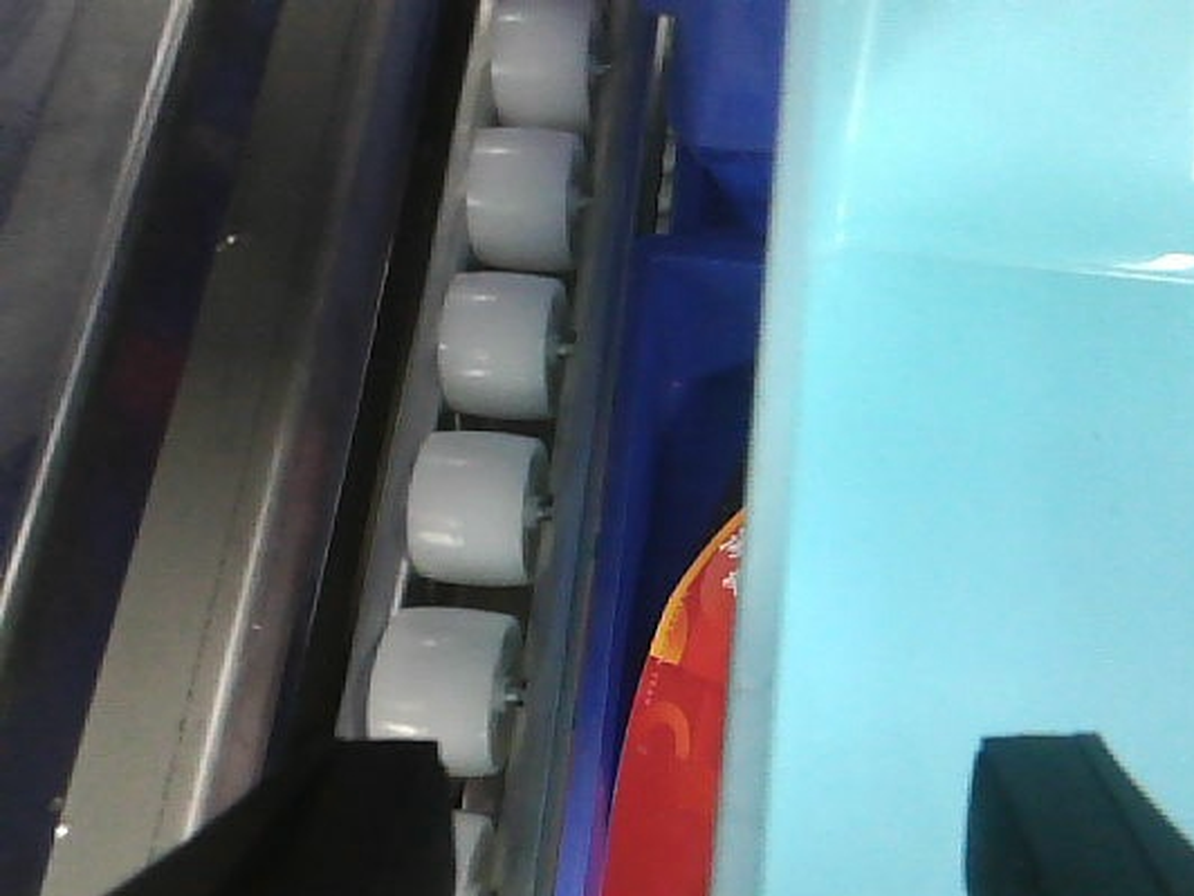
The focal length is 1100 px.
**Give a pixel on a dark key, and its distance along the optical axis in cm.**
This image doesn't seem to have a dark key in it.

**How wide is the white rollers seen at <483, 506>, so I know how far to open the claw?**
Measured across, the white rollers seen at <483, 506> comes to 2.9cm.

